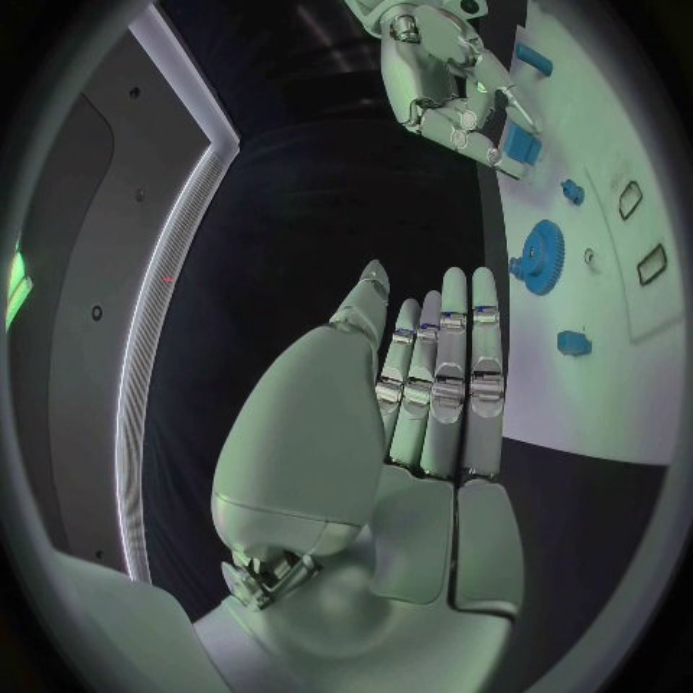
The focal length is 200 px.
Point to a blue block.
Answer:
(520,142)

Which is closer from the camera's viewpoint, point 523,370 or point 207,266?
point 523,370

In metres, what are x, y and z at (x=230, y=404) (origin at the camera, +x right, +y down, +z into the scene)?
(-0.487, 0.183, 0.694)

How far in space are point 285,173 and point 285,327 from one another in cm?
64.2

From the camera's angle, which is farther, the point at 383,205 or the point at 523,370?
the point at 383,205

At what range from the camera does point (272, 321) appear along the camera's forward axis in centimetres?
70.4

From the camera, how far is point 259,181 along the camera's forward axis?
0.825m

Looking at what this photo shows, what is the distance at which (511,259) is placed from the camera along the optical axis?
219 mm

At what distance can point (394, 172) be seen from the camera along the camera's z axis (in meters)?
0.687

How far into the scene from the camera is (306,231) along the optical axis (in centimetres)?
72.6

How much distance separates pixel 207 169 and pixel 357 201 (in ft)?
3.229

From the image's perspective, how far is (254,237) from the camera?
30.42 inches

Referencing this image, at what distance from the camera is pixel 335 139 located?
0.767 metres

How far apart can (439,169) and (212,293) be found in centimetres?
110.3

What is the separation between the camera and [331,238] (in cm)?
70.3

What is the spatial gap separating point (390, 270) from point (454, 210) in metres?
0.337

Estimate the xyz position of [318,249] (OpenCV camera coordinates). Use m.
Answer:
(-0.124, -0.302, 0.707)
